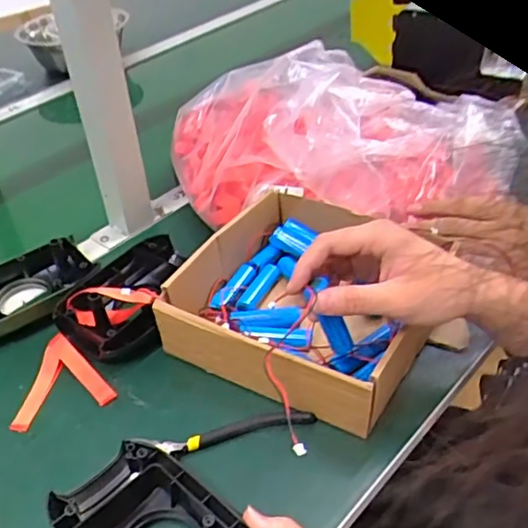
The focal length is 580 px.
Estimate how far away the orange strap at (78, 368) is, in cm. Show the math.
Opposite edges: (11, 431), (87, 359)
Physical size ≈ 9.5 cm
Size in the image = √((87 - 11)² + (431 - 359)²) = 105 px
Distance = focal length · physical size / size in the image = 580 · 9.5 / 105 = 52.5 cm
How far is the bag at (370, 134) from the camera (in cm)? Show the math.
Opposite edges: (171, 145), (521, 127)
Physical size ≈ 39.8 cm
Size in the image = √((521 - 171)² + (145 - 127)²) = 350 px
Distance = focal length · physical size / size in the image = 580 · 39.8 / 350 = 66.0 cm
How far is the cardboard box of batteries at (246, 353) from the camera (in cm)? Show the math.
Opposite edges: (186, 261), (416, 359)
Physical size ≈ 23.2 cm
Size in the image = √((416 - 186)² + (359 - 261)²) = 250 px
Distance = focal length · physical size / size in the image = 580 · 23.2 / 250 = 53.8 cm
